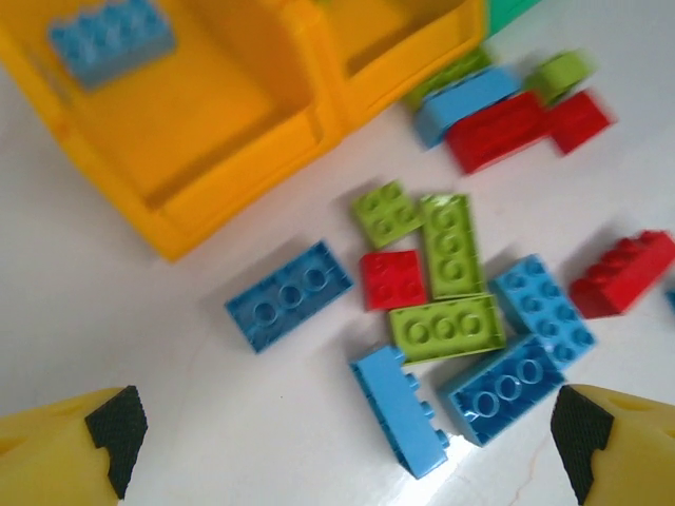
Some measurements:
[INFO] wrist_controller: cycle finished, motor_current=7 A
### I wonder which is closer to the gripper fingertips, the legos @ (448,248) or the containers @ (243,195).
The containers is closer.

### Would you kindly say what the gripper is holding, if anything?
Nothing, it is empty.

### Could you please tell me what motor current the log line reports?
The log line reports a motor current of 7 A.

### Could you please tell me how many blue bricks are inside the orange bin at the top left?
There is one blue brick inside the orange bin.

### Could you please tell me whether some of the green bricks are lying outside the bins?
Yes, some are.

